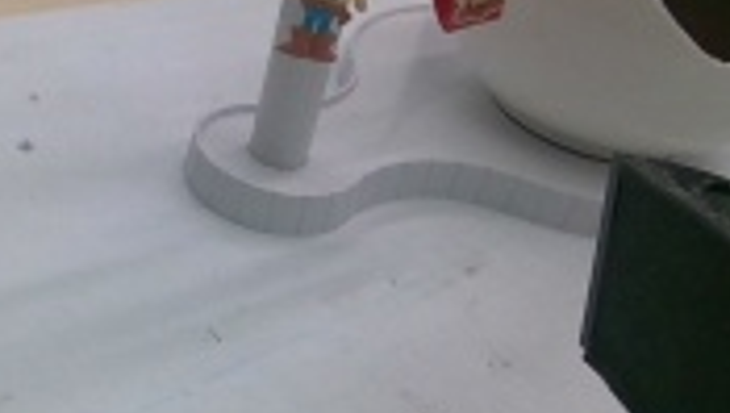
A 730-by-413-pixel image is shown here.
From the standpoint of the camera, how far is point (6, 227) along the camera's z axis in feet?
0.831

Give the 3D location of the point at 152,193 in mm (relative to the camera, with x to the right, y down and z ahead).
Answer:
(-69, -4, 288)

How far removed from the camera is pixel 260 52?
39.7 centimetres

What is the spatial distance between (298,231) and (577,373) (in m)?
0.091

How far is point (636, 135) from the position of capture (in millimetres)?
338

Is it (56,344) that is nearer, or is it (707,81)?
(56,344)

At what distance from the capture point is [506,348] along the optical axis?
275 millimetres

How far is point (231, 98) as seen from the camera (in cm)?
35.6

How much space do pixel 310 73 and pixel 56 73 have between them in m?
0.118

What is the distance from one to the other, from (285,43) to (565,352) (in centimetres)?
12.2

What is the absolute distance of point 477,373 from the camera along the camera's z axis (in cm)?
26.2

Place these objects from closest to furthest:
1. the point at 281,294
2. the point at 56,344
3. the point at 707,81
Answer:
the point at 56,344, the point at 281,294, the point at 707,81

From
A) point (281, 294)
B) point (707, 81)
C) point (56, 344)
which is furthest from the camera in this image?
point (707, 81)

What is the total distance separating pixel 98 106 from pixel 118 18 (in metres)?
0.081

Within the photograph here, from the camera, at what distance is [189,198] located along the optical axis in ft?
0.955

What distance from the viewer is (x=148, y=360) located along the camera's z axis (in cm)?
22.7

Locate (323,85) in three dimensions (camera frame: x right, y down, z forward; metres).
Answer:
(-0.014, -0.038, 0.284)

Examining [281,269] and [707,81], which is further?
[707,81]

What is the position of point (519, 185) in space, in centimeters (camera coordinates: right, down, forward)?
(5.1, -0.7, 33.3)

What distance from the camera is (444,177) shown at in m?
0.330

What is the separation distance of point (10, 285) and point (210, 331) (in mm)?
56

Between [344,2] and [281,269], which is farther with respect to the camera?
[281,269]

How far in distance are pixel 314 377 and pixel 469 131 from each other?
142mm
